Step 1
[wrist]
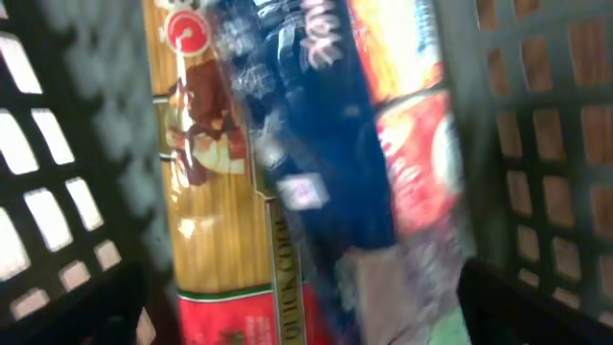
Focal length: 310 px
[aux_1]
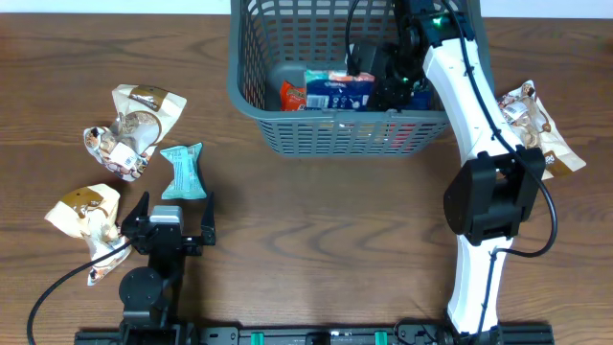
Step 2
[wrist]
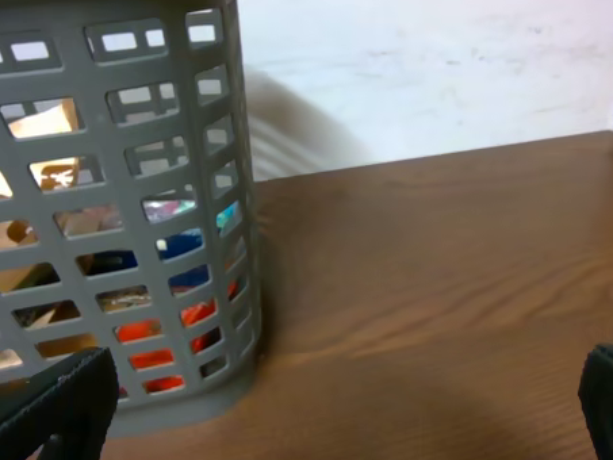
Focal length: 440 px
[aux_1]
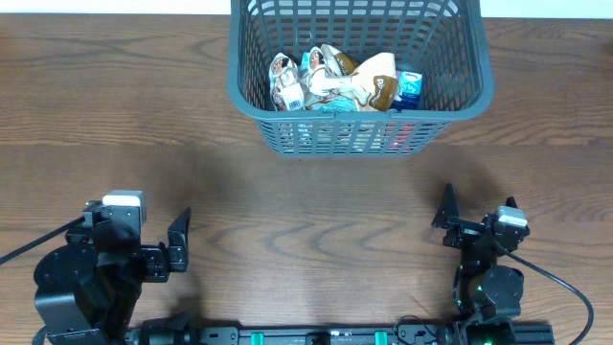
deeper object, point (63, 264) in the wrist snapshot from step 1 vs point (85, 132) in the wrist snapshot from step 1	Point (85, 132) in the wrist snapshot from step 1.
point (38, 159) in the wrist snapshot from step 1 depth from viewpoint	5.7 inches.
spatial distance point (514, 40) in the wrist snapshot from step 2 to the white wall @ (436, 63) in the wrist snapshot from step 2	4.5 inches.
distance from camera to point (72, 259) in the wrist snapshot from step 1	5.7 inches.
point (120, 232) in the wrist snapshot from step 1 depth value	7.0 inches.
